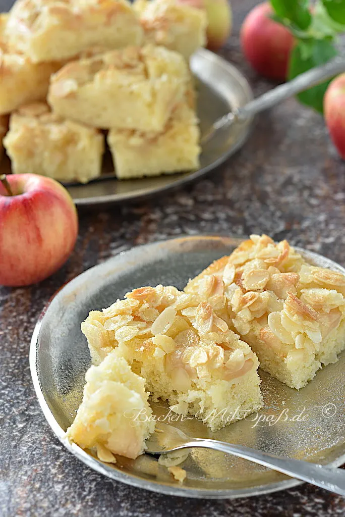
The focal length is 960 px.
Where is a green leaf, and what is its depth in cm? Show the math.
Pixel: (308, 62)
Opposite edges: (310, 106), (312, 40)
Apparent size = √((312 - 310)² + (106 - 40)²) = 66 px
Real size ≈ 4.4 cm
Distance = focal length · real size / apparent size = 960 · 4.4 / 66 = 64.0 cm
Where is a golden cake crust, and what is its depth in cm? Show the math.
Pixel: (121, 88)
Opposite edges: (48, 98), (189, 80)
Apparent size = √((189 - 48)² + (98 - 80)²) = 142 px
Real size ≈ 8.2 cm
Distance = focal length · real size / apparent size = 960 · 8.2 / 142 = 55.4 cm
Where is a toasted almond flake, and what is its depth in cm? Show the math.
Pixel: (279, 328)
Opposite edges: (270, 314), (289, 344)
Apparent size = √((289 - 270)² + (344 - 314)²) = 36 px
Real size ≈ 1.6 cm
Distance = focal length · real size / apparent size = 960 · 1.6 / 36 = 42.7 cm
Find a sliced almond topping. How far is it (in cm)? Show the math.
Pixel: (204, 318)
Opposite edges: (202, 335), (205, 302)
Apparent size = √((205 - 202)² + (335 - 302)²) = 33 px
Real size ≈ 1.5 cm
Distance = focal length · real size / apparent size = 960 · 1.5 / 33 = 43.6 cm
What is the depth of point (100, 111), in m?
0.561
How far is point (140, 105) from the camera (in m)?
0.548
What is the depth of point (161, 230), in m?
0.554
